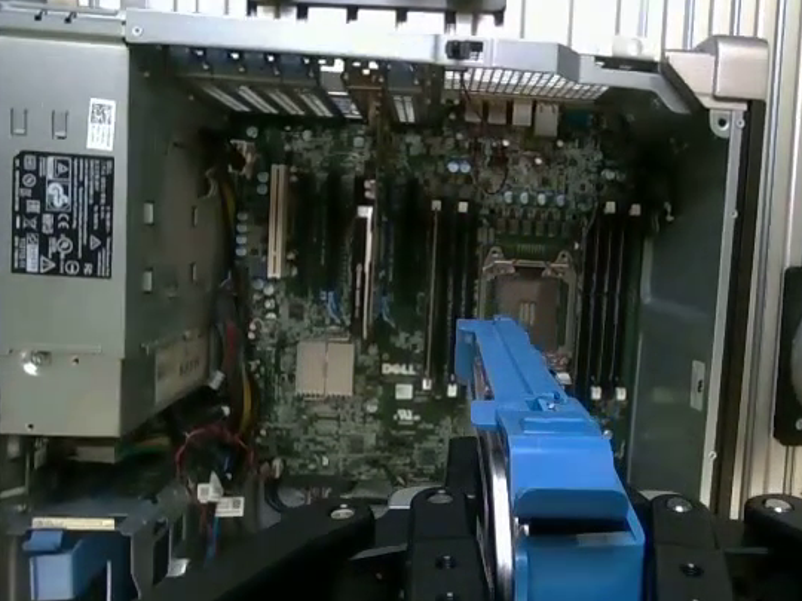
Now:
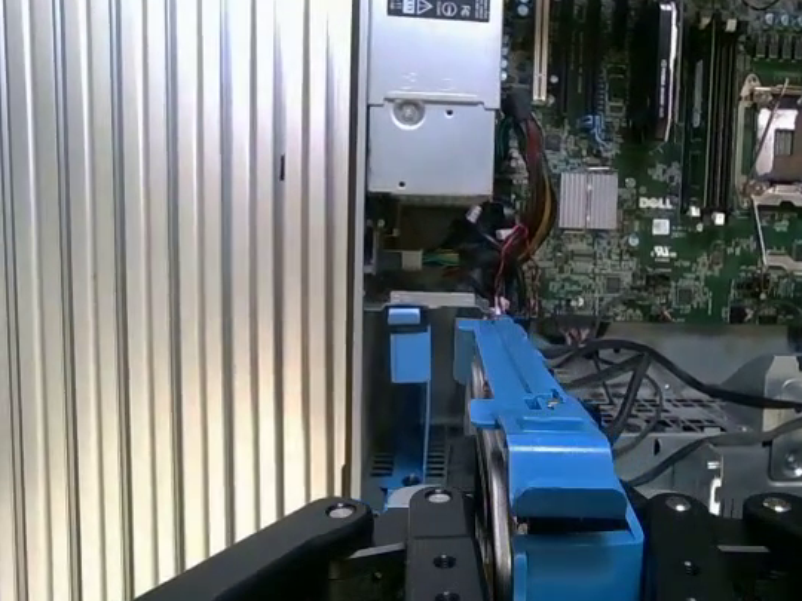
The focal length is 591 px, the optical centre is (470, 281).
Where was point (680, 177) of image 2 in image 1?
[423, 345]
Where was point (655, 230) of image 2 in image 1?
[398, 395]
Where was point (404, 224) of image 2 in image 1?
hidden
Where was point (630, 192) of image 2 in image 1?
[373, 358]
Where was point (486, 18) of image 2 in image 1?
[108, 275]
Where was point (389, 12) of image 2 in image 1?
[14, 270]
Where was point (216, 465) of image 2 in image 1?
out of view
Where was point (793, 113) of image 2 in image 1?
[537, 284]
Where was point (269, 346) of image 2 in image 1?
hidden
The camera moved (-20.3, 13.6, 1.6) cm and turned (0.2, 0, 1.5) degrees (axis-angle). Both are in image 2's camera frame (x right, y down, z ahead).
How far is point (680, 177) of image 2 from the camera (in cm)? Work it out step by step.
Same point in image 1: (423, 345)
Lens distortion: small
Corrected for the turn = (423, 345) rotated by (-0.2, 0, -1.5) degrees = (425, 348)
Shift in x = 425 - 680 = -255 px
Pixels from centre = 425 - 470 = -45 px
Depth = (focal length * move right - pixels from centre * move ahead) / shift = (591 * (-20.3) - (-45) * 1.6) / (-255) = (-11997.3 - (-72)) / (-255) = -11925.3 / (-255) = 46.8 cm
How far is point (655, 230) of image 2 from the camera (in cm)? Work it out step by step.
Same point in image 1: (398, 395)
Lens distortion: small
Corrected for the turn = (398, 395) rotated by (-0.2, 0, -1.5) degrees = (401, 399)
Shift in x = 401 - 655 = -254 px
Pixels from centre = 401 - 470 = -69 px
Depth = (focal length * move right - pixels from centre * move ahead) / shift = (591 * (-20.3) - (-69) * 1.6) / (-254) = (-11997.3 - (-110.4)) / (-254) = -11886.9 / (-254) = 46.8 cm
